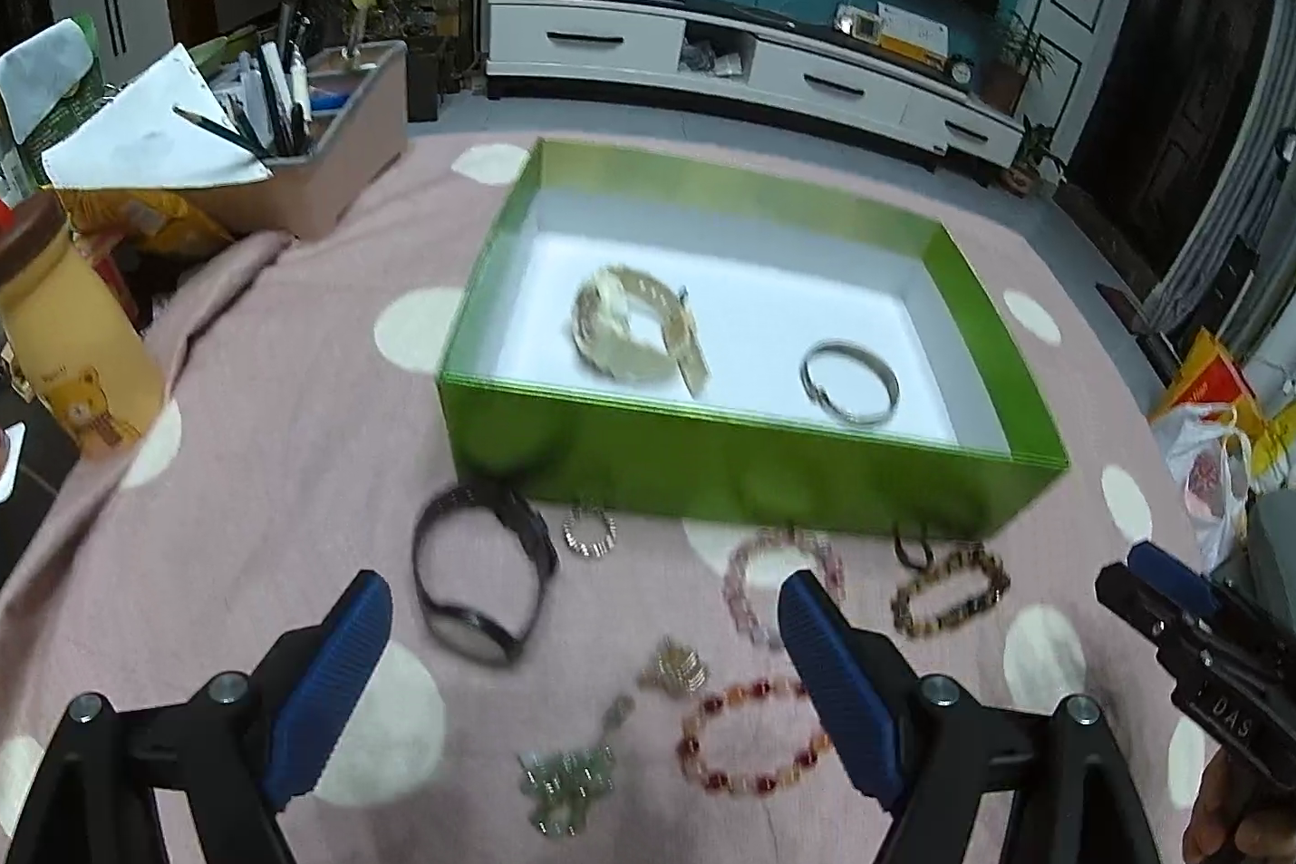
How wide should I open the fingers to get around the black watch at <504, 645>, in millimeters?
59 millimeters

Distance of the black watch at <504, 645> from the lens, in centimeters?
17.5 centimeters

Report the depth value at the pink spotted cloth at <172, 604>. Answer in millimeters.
187 millimeters

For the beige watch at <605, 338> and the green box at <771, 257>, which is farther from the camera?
the green box

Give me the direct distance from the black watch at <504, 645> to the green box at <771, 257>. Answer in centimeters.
30.0 centimeters

